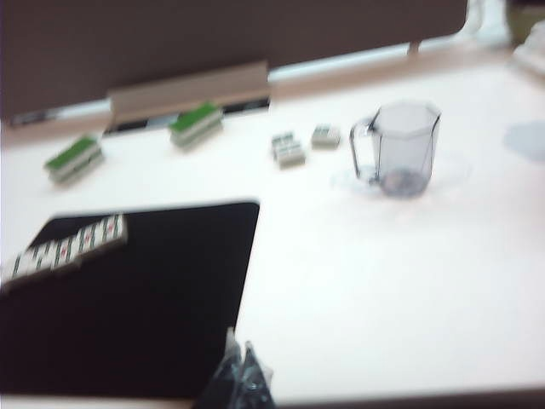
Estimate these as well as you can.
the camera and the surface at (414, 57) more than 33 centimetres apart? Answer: Yes
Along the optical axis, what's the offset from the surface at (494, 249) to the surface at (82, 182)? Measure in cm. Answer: 28.5 centimetres behind.
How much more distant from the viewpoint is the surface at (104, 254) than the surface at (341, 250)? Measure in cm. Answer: 7.9 centimetres.
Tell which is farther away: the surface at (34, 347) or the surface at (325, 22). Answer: That would be the surface at (325, 22).
